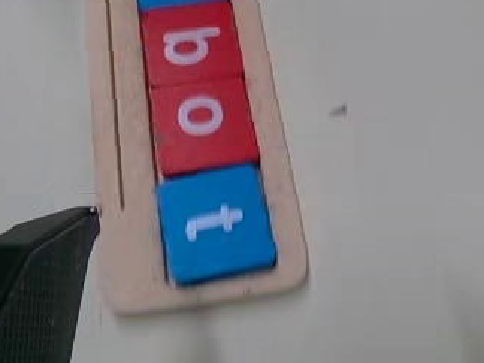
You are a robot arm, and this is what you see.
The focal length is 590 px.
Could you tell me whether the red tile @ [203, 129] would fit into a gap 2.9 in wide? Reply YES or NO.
YES

